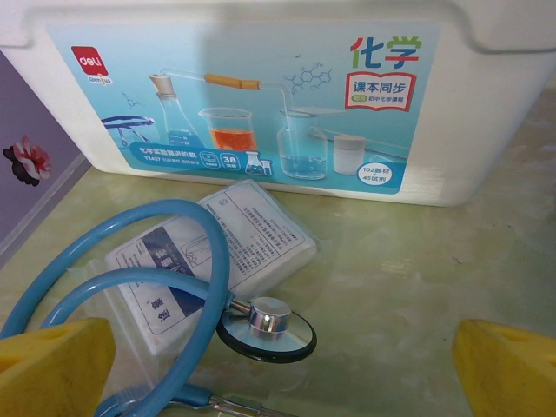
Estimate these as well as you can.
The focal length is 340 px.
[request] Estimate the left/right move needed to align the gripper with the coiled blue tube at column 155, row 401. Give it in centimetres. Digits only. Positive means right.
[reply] -4.9
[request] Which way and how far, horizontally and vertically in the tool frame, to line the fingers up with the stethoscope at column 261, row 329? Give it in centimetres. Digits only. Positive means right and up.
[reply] [-0.9, -4.6]
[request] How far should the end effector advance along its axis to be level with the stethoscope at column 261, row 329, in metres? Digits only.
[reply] 0.035
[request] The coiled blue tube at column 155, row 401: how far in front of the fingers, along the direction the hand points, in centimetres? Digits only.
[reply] 0.8
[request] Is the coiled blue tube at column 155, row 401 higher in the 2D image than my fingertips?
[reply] no
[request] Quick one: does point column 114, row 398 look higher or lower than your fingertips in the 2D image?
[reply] lower
